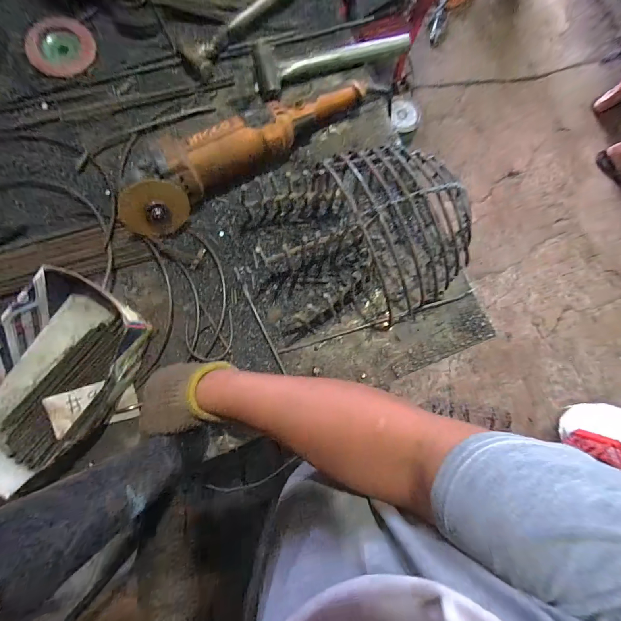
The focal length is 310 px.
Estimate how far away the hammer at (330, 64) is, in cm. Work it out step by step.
Edges: (252, 58), (409, 49)
Actual span parallel to the image plane ≈ 24.4 cm
Span in the image = √((409 - 252)² + (58 - 49)²) = 157 px
Distance from the camera = focal length · actual span / span in the image = 310 · 24.4 / 157 = 48.2 cm
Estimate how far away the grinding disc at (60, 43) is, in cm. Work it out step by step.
Edges: (24, 47), (97, 47)
Actual span parallel to the image plane ≈ 11.0 cm
Span in the image = 97 - 24 = 73 px
Distance from the camera = focal length · actual span / span in the image = 310 · 11.0 / 73 = 46.7 cm
